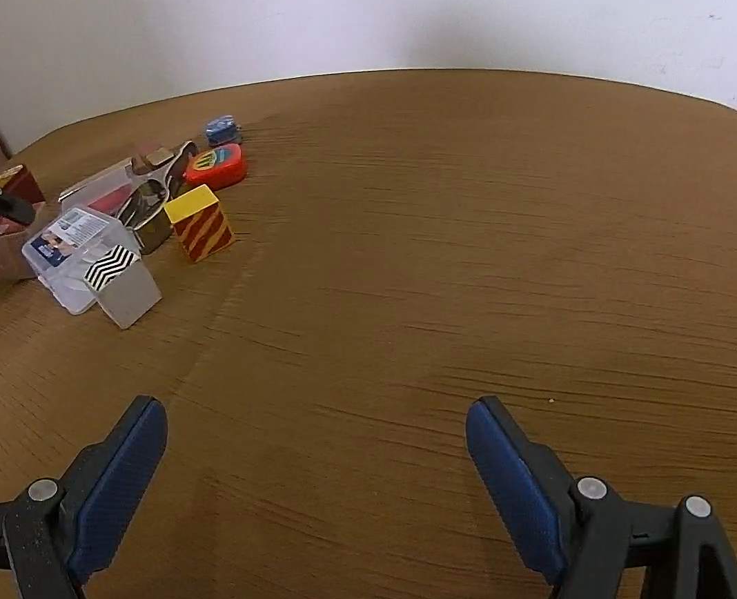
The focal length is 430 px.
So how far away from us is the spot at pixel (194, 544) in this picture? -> 0.127 meters
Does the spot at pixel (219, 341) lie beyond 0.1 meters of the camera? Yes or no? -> yes
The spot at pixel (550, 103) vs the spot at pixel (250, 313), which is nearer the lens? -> the spot at pixel (250, 313)
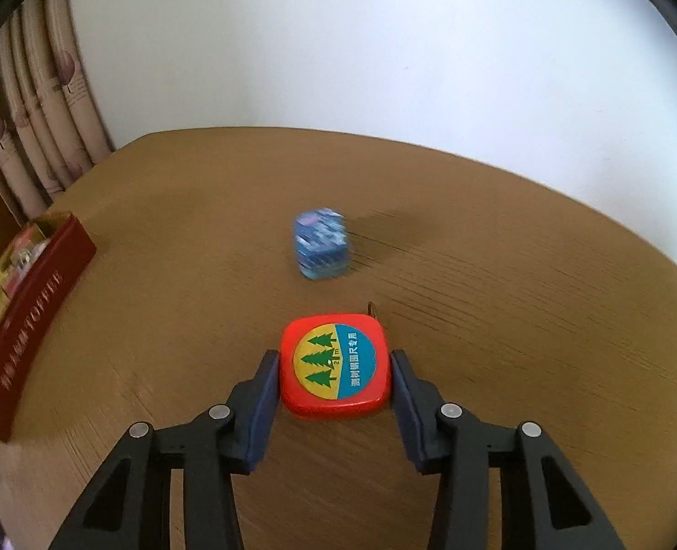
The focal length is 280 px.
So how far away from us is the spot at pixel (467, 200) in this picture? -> 0.216 meters
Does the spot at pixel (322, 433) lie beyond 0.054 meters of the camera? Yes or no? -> yes
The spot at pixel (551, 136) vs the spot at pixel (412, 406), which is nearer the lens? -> the spot at pixel (412, 406)
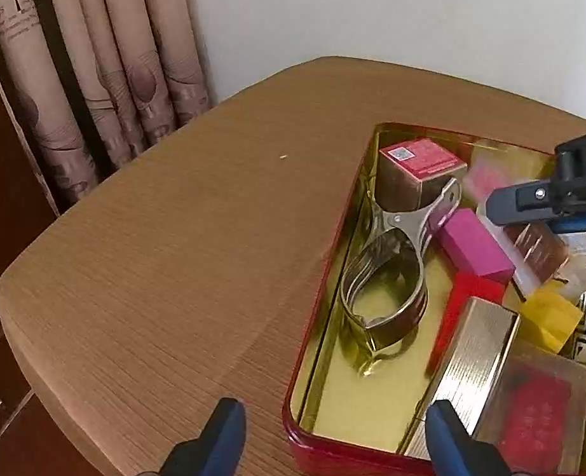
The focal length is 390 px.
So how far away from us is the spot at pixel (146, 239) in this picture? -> 0.293 meters
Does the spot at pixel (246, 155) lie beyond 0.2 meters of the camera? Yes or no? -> yes
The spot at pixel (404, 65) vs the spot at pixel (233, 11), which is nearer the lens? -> the spot at pixel (404, 65)
